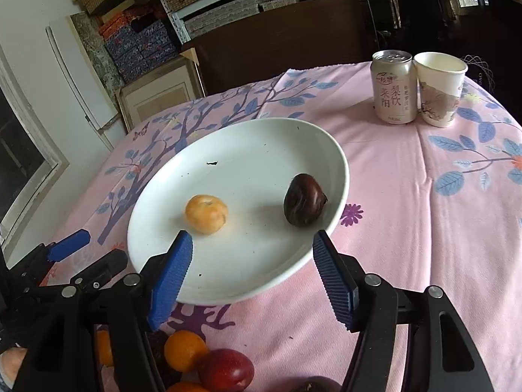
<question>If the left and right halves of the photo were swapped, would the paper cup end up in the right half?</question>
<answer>No</answer>
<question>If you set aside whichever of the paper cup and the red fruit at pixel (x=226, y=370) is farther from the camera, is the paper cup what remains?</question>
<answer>No</answer>
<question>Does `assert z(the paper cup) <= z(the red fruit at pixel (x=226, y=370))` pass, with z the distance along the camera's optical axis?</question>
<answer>No</answer>
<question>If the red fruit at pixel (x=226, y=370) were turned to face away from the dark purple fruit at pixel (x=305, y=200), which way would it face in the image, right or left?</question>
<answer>Left</answer>
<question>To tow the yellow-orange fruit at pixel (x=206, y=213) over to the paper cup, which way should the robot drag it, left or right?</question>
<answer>Right</answer>
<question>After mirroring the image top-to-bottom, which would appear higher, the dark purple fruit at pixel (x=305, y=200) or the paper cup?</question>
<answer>The dark purple fruit</answer>
